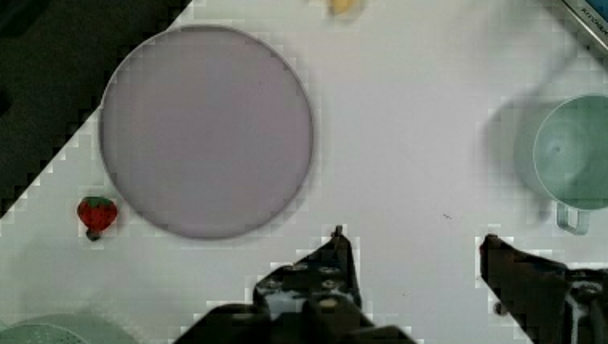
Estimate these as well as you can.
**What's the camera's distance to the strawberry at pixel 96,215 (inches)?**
20.8 inches

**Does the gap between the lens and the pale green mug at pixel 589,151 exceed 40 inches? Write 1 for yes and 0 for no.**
0

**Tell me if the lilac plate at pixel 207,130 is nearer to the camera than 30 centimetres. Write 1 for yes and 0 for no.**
0

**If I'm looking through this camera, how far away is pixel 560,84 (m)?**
0.529 metres

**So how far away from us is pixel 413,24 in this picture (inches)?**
21.0 inches

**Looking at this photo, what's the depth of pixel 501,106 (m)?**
0.530 metres

